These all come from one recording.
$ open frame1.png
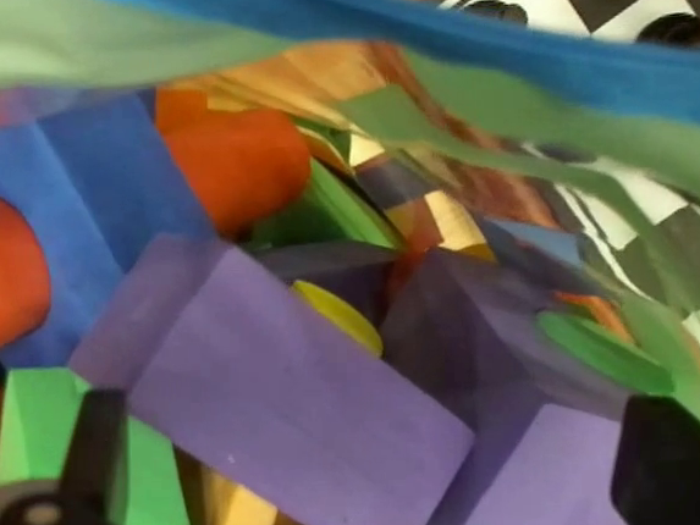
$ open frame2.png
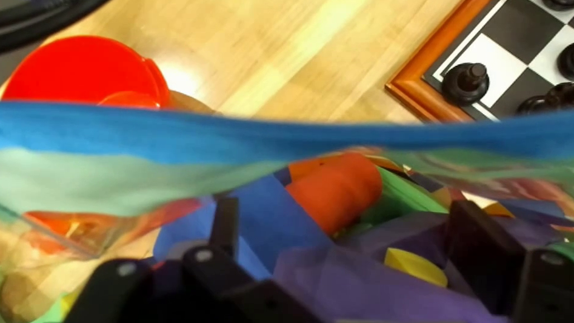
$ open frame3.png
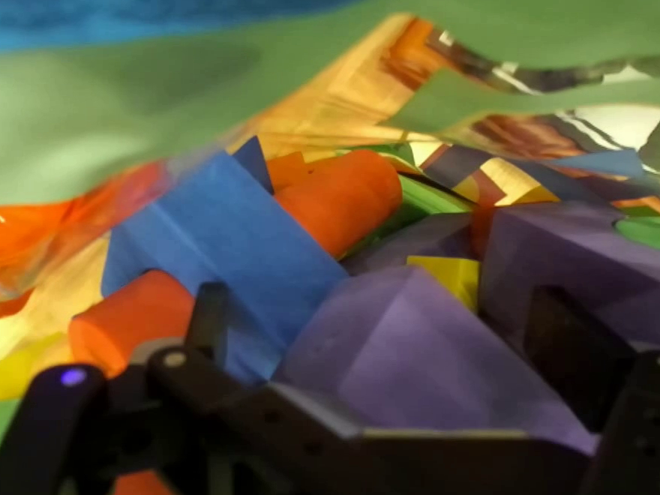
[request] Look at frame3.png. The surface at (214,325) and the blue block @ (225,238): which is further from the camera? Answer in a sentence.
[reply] Of the surface at (214,325) and the blue block @ (225,238), the one sitting further away is the blue block @ (225,238).
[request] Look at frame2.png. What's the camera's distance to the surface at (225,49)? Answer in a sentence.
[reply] Measured from the camera, the surface at (225,49) is 38.6 cm away.
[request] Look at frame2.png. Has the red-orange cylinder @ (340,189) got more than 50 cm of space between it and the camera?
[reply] nope
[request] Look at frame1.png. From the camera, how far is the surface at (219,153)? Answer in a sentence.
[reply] From the lens, the surface at (219,153) is about 27.5 cm away.
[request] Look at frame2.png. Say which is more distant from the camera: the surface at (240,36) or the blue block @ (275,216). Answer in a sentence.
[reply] Between the surface at (240,36) and the blue block @ (275,216), the object deeper in the scene is the surface at (240,36).
